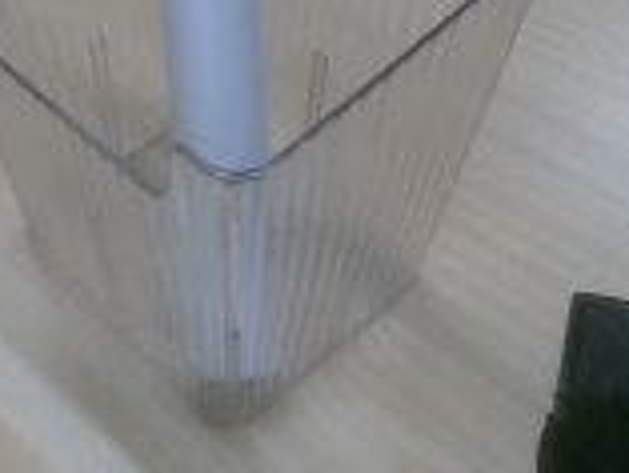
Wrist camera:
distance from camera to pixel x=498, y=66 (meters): 0.20
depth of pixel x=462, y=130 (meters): 0.21
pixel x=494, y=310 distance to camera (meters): 0.27
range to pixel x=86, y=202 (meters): 0.20
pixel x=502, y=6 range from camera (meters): 0.18
